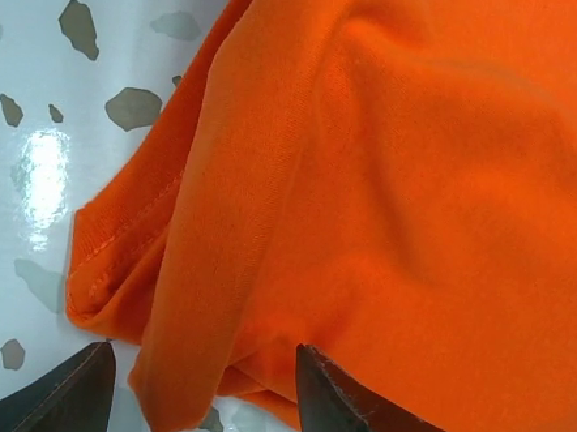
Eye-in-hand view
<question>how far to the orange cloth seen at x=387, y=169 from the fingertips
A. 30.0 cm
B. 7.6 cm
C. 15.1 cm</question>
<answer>B.</answer>
